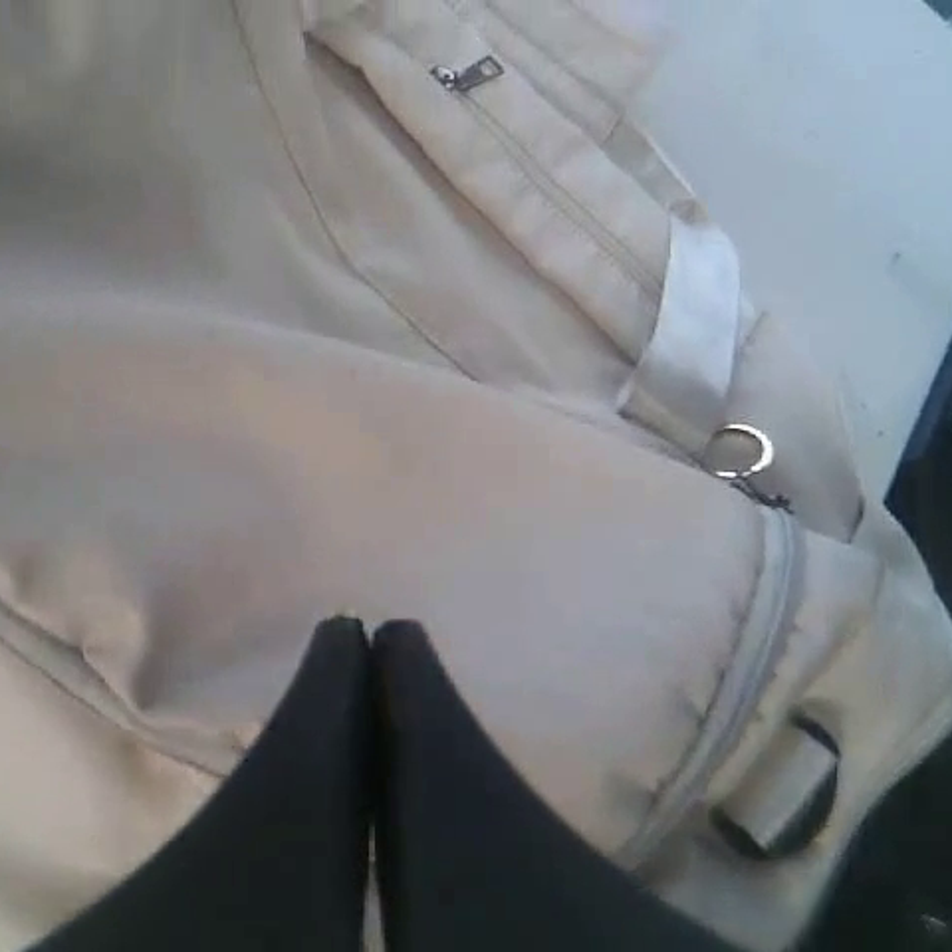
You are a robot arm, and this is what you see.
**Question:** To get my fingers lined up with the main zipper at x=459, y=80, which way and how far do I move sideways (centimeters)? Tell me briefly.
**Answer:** Looks like 4.2 centimetres to the right.

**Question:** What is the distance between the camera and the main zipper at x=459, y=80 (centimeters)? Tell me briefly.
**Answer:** The camera is 41.5 centimetres from the main zipper at x=459, y=80.

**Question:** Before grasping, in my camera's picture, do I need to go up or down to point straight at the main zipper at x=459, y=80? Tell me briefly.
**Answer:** Shift up, then it points at the main zipper at x=459, y=80.

